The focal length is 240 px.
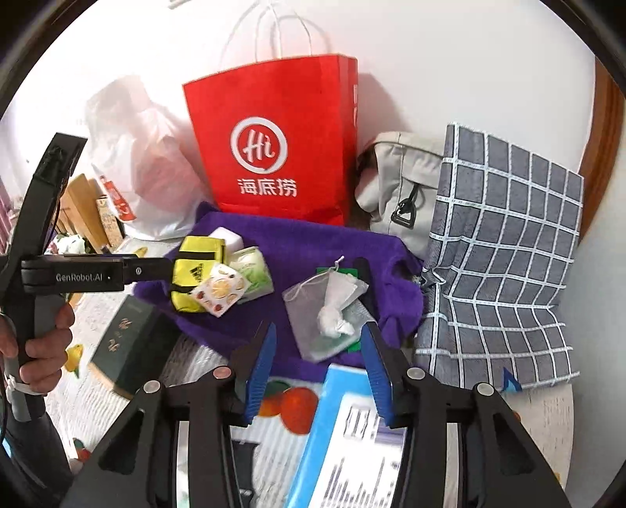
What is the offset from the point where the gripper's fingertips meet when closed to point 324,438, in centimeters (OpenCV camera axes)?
(0.4, 9.5, 2.1)

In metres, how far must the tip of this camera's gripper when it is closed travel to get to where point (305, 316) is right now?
0.152

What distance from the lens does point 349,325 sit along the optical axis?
247mm

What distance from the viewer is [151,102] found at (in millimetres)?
249

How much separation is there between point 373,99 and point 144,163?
0.378 meters

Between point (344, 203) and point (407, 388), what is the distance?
11.85 inches

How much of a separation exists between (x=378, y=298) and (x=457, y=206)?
5.69 inches

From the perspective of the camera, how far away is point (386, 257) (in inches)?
12.41

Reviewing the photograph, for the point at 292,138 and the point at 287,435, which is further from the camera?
the point at 292,138

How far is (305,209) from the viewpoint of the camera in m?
0.348

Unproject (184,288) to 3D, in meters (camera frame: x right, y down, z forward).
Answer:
(-0.179, 0.030, 0.287)

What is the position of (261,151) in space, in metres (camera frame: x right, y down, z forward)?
(-0.076, -0.155, 0.294)

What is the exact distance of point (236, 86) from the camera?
0.231 m

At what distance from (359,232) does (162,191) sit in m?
0.328

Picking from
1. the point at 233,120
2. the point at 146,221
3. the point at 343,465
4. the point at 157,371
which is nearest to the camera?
the point at 343,465

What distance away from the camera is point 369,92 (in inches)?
11.88

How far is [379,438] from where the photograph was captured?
5.76 inches

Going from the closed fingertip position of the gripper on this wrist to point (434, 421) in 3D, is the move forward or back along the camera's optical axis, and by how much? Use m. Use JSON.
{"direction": "back", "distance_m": 0.077}

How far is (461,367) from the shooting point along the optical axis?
0.678ft

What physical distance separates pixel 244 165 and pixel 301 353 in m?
0.266

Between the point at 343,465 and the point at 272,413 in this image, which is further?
the point at 272,413

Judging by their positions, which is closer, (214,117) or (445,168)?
(445,168)

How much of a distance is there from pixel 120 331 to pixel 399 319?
326mm

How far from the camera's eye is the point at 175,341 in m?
0.265

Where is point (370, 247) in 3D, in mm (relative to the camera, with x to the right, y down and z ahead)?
(75, -27, 340)

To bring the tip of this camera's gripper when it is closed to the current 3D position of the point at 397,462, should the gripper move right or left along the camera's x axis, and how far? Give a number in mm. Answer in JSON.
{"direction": "right", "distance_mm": 59}

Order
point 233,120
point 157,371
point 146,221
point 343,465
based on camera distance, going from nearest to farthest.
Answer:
1. point 343,465
2. point 157,371
3. point 233,120
4. point 146,221
